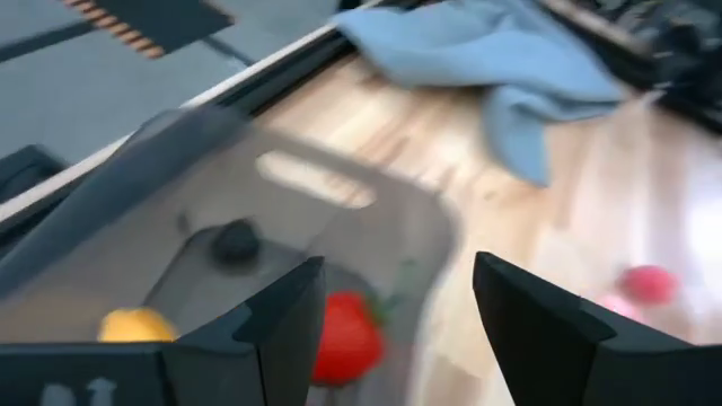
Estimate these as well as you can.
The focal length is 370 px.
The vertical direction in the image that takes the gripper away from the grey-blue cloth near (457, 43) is down.
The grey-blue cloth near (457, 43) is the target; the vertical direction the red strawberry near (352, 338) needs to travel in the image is up.
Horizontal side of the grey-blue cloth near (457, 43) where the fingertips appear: left
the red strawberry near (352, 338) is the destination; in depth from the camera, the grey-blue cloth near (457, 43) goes closer
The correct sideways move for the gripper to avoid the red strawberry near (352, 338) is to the right.
